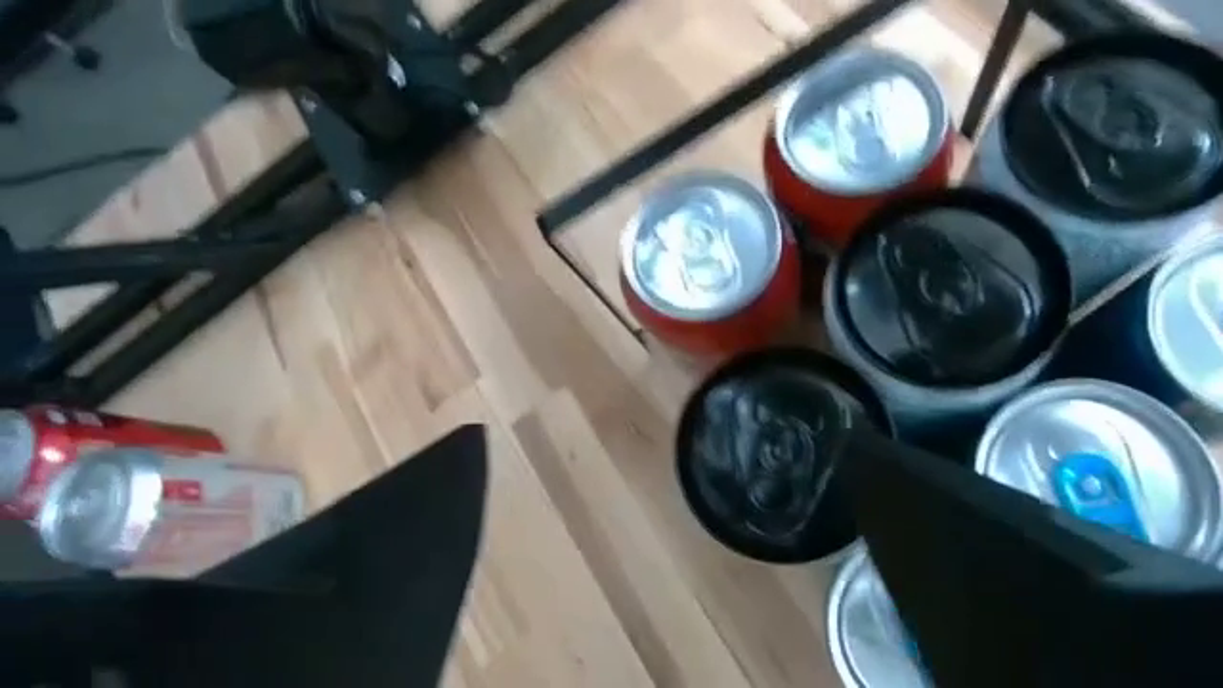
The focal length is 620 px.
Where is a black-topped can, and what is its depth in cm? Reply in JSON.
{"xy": [948, 276], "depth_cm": 15.5}
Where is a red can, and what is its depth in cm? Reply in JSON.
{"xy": [48, 432], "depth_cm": 33.9}
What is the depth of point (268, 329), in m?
0.47
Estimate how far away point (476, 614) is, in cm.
36.6
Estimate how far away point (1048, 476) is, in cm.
15.4
